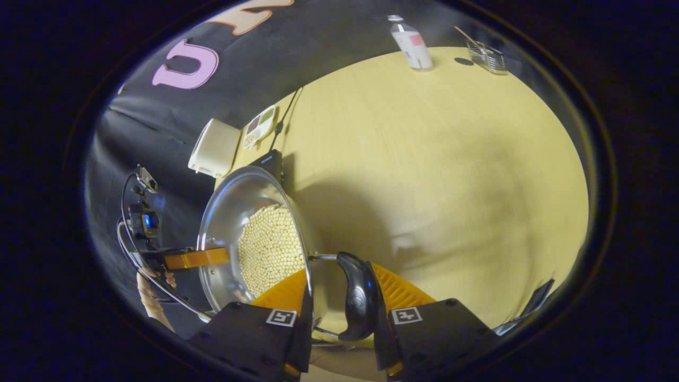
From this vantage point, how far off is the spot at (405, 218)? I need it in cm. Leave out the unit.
22.2
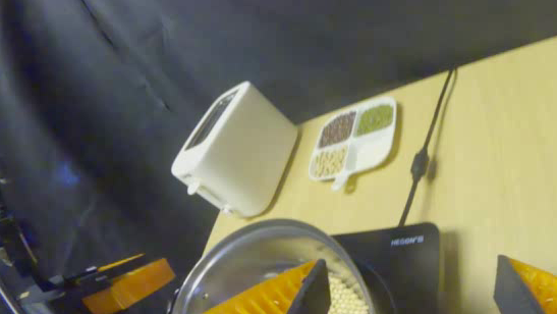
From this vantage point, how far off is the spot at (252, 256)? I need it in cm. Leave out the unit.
34.6
